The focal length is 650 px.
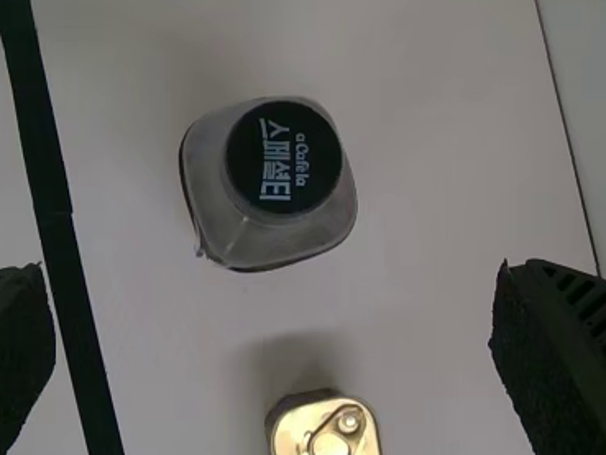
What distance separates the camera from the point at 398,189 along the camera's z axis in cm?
38.7

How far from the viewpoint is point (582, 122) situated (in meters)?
0.40

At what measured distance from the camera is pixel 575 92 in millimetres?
397

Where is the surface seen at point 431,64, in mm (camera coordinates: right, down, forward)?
(79, -100, 396)

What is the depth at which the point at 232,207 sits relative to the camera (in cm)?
23.0

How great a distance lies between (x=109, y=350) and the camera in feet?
1.17

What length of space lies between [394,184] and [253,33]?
12.2 cm

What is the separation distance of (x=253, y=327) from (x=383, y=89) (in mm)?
161

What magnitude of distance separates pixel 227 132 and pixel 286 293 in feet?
0.51

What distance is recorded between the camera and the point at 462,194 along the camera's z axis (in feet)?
1.29

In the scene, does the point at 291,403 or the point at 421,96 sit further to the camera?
the point at 421,96

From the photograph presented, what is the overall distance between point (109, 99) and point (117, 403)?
0.17 m

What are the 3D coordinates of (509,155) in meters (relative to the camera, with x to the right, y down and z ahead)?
(0.129, -0.045, 0.399)

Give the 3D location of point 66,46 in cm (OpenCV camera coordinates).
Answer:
(-13.3, -10.1, 36.6)

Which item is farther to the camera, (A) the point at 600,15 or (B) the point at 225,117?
(A) the point at 600,15

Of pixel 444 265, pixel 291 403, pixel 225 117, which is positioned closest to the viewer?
pixel 225 117

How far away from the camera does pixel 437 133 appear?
1.290 feet

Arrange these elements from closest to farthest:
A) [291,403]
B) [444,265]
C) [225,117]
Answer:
1. [225,117]
2. [291,403]
3. [444,265]

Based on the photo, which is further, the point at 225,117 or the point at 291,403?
the point at 291,403

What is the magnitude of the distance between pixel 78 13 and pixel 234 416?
0.24 meters

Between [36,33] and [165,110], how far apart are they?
82 mm

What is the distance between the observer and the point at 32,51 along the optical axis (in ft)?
1.19

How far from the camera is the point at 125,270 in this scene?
0.36 m
